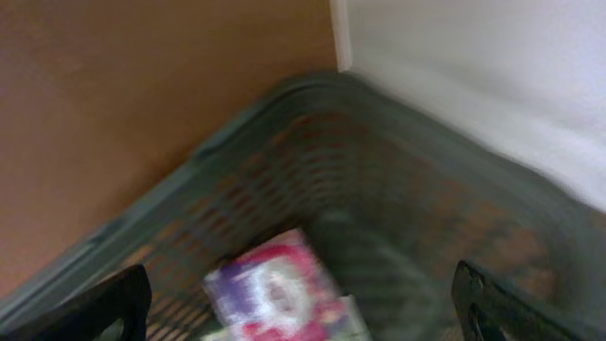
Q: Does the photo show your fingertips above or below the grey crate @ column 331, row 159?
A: Below
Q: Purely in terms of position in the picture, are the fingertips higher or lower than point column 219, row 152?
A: Lower
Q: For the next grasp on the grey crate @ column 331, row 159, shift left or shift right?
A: Right
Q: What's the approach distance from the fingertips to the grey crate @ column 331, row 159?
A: 289 millimetres
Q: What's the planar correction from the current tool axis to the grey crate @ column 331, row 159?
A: Right by 36 millimetres, down by 88 millimetres
